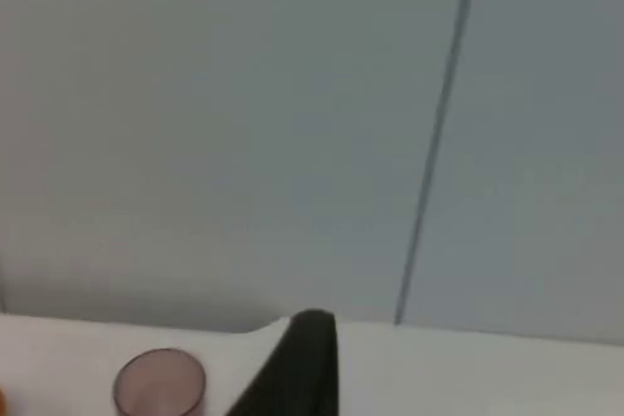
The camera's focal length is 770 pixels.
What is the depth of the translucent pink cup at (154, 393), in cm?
57.3
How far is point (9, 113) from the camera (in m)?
0.658
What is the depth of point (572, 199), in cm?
69.6
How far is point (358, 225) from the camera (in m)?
0.724
